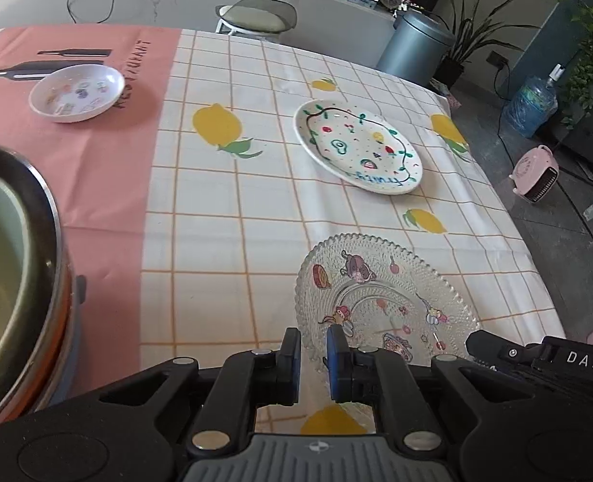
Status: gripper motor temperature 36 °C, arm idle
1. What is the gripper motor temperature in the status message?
36 °C
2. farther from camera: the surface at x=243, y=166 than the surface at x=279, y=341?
yes
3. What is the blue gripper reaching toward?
The gripper is black; it's near a clear plate.
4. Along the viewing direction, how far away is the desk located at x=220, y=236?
0.243 meters
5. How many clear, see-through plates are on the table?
There is one clear plate on the table.
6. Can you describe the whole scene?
A black gripper is held over a table covered with a checked, lemon-print cloth that has a pink section on the left. Plates and dishes sit on the table, with a stack of bowls or pots at the left edge. Behind the table are a stool, a bin, a plant and a few things on the grey floor.
